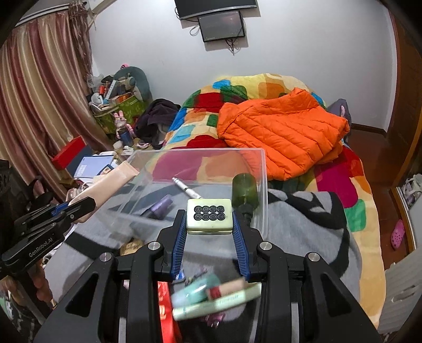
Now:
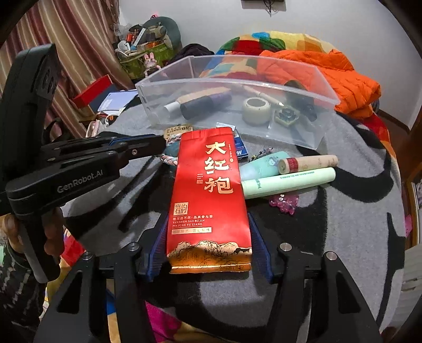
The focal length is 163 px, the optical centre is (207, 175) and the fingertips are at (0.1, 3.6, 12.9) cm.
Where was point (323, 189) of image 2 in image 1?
[254, 301]
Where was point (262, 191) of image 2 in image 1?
[189, 316]
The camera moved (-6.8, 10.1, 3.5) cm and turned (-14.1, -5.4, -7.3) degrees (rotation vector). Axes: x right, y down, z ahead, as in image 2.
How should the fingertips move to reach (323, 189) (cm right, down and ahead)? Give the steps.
Match in image 1: (254, 301)
Lens distortion: too large to triangulate
Depth ≈ 13.5 cm
Right of the camera ≈ 11.9 cm
Down from the camera ≈ 1.5 cm
Offset = (right, down, depth) - fingertips = (11.9, 1.5, 13.5) - (0.1, 3.6, 12.9) = (11.8, -2.1, 0.6) cm
Between the fingers? no
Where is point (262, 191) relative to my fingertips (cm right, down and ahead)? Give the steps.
Match in image 1: (189, 316)
Lens distortion: too large to triangulate
Depth ≈ 12.6 cm
Right of the camera ≈ 4.5 cm
Down from the camera ≈ 1.3 cm
Offset = (right, down, depth) - fingertips = (4.5, 1.3, 12.6) - (0.1, 3.6, 12.9) = (4.4, -2.3, -0.3) cm
Between the fingers? no
